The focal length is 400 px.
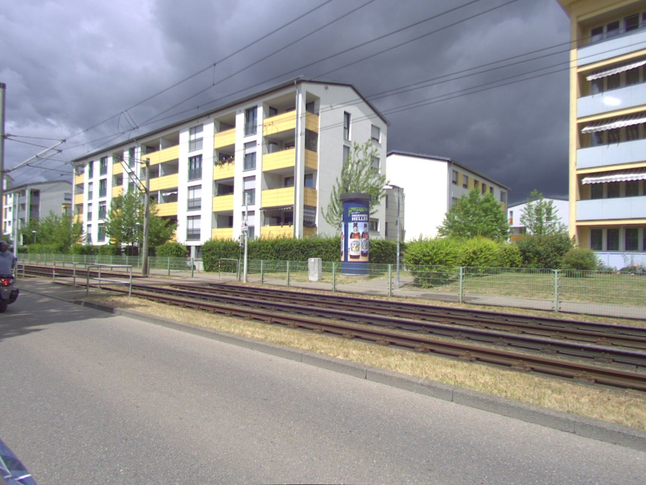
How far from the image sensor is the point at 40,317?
26.5ft

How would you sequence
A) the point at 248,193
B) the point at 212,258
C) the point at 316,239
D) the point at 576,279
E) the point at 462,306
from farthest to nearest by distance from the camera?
1. the point at 248,193
2. the point at 212,258
3. the point at 316,239
4. the point at 576,279
5. the point at 462,306

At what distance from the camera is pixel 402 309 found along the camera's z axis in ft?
39.0

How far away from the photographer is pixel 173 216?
40318 mm

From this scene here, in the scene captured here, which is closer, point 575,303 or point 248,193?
point 575,303

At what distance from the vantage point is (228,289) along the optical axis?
15.0 m

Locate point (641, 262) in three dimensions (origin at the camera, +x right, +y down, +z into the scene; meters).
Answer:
(14.83, 0.90, 19.30)

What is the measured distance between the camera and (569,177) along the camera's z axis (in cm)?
2144

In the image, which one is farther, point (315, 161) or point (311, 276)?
point (315, 161)

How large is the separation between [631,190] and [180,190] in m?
34.2

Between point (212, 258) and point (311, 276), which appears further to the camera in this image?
point (212, 258)

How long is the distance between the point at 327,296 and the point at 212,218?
78.0 ft

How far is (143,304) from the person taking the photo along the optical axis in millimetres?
10780

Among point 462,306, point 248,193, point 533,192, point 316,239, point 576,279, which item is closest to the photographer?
point 462,306

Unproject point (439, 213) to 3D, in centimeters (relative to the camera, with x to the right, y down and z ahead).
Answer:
(1159, -279, 4054)

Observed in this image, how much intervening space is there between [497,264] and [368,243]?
5873mm

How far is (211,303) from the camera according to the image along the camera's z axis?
10622 mm

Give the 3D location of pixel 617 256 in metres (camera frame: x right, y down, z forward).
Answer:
(14.25, 0.67, 20.03)

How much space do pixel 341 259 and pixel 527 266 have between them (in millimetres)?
9684

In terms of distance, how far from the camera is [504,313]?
1026cm

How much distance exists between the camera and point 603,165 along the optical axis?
20.6 meters

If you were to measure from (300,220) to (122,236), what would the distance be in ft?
64.2

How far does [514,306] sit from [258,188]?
23196 millimetres
